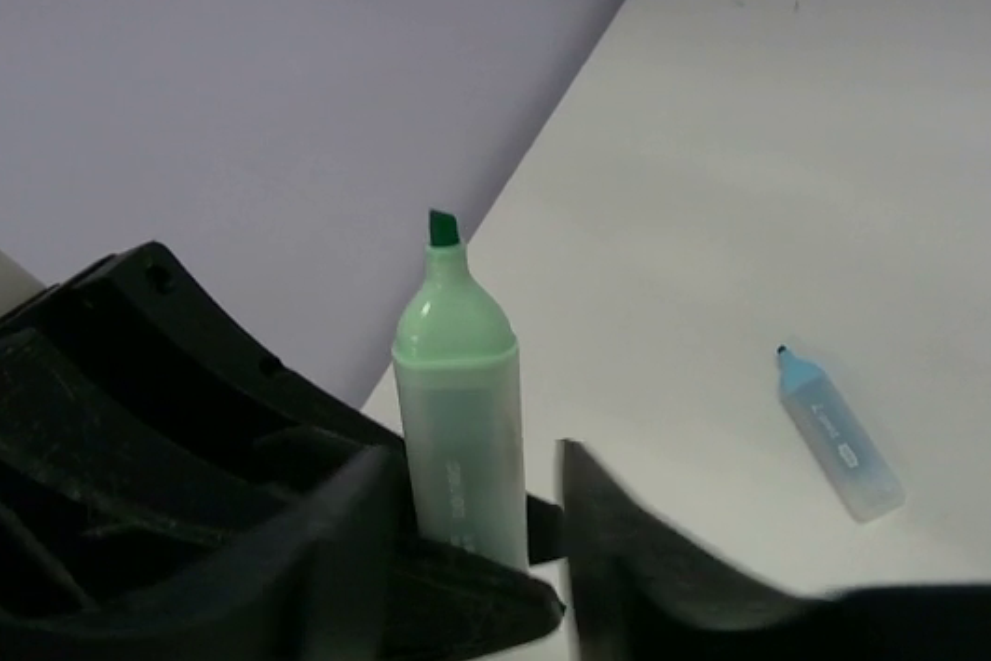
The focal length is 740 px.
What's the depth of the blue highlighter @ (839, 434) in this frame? The depth is 0.347 metres.
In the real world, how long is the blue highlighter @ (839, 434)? I'd guess 0.100 metres.
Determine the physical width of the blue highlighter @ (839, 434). About 0.025 metres across.
